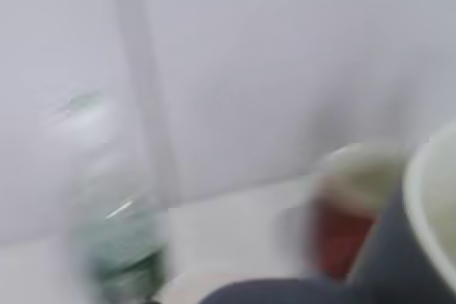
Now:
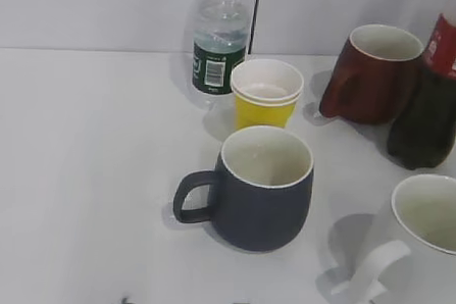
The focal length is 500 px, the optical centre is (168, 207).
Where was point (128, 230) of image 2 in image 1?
out of view
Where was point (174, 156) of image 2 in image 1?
out of view
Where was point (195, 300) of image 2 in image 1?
out of view
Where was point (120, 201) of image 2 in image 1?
out of view
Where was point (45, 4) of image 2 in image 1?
out of view
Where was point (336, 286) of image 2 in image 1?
out of view
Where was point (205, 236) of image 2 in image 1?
out of view
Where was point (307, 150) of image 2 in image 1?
out of view
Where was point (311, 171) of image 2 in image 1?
out of view
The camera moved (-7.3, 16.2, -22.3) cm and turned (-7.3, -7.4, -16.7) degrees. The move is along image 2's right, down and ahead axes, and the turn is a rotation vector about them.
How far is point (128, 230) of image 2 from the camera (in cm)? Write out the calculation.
Same point in image 1: out of view, so can't triangulate
Estimated depth ≈ 45.6 cm
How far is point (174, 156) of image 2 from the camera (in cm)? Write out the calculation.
Same point in image 1: out of view, so can't triangulate
Estimated depth ≈ 52.8 cm
